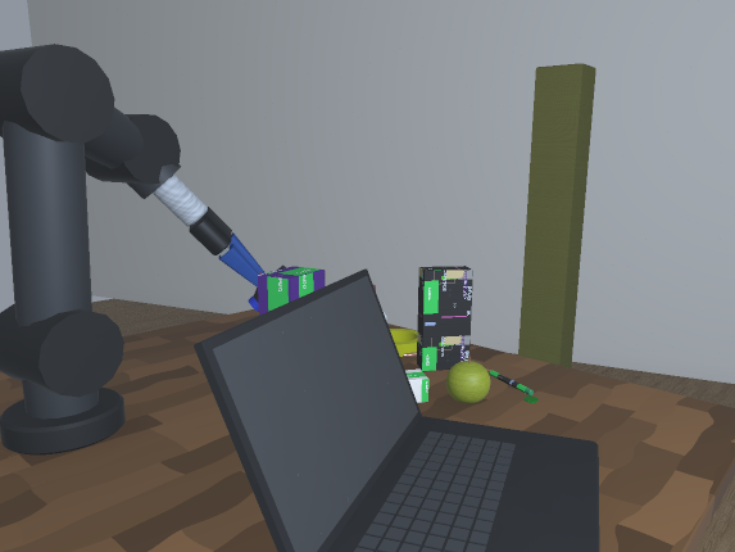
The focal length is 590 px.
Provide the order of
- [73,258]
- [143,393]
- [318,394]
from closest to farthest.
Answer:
1. [318,394]
2. [73,258]
3. [143,393]

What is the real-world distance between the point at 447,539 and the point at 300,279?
1.678 feet

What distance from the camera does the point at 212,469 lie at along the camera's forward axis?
693mm

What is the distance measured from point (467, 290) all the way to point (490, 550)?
0.527 m

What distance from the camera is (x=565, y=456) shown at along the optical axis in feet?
2.234

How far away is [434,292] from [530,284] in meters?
1.538

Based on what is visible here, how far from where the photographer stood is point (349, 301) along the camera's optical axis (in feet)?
2.347

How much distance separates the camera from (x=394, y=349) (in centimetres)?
78.7

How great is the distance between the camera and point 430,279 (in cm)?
97.6

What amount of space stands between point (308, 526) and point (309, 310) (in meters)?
0.216

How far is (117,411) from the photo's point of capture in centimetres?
78.7

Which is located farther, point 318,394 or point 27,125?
point 27,125

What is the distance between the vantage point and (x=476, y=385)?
0.838 meters

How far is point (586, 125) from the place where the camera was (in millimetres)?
2238

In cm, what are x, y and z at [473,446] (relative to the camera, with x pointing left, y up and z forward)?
(-13.1, -20.9, 70.9)

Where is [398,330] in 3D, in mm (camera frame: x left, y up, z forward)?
(-62, -109, 1168)

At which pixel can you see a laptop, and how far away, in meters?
(407, 485), 0.623 meters

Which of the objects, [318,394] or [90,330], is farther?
[90,330]

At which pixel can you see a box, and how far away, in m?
[444, 316], 0.993 m
